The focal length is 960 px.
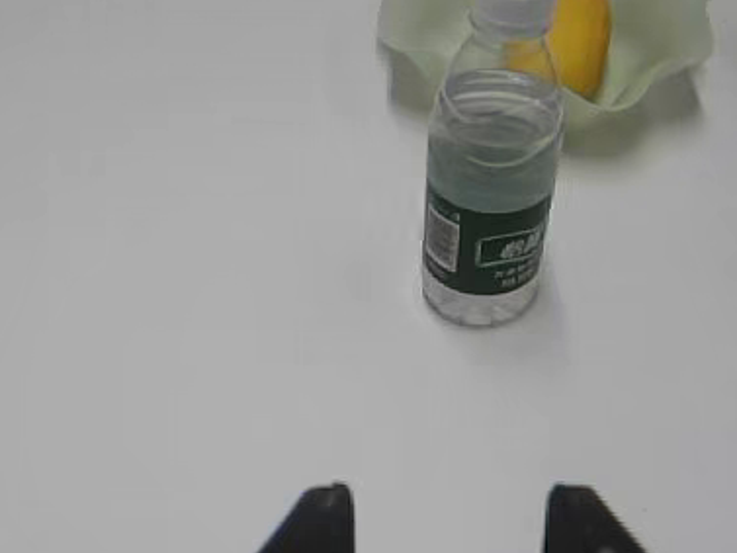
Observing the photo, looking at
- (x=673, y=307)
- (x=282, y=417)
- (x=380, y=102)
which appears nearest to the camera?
(x=282, y=417)

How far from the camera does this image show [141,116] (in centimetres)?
58.5

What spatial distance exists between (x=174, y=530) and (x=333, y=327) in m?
0.12

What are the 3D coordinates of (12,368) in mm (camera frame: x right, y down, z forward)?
(-161, 42, 449)

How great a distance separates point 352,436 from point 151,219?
17.8 centimetres

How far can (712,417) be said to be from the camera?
0.42 m

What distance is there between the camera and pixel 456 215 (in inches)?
16.41

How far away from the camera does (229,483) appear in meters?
0.41

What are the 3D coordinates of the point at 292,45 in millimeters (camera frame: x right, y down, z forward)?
(-49, -151, 639)

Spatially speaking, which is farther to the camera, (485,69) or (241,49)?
(241,49)

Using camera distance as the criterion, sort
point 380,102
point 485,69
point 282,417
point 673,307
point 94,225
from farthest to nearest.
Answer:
point 380,102
point 94,225
point 673,307
point 282,417
point 485,69

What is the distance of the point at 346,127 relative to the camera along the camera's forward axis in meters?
0.58

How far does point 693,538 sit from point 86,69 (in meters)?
0.45

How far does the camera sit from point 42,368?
1.474 ft

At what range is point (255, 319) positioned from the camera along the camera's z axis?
1.540 ft

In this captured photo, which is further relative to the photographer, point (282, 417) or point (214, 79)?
point (214, 79)

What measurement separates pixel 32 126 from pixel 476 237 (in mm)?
297

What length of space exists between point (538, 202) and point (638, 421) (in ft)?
0.36

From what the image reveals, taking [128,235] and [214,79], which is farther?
[214,79]

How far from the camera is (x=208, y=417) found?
429 millimetres

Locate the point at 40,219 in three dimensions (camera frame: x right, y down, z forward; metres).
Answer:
(-0.172, -0.030, 0.520)

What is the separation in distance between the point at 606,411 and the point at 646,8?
30.7 centimetres

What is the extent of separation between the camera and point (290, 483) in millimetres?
404
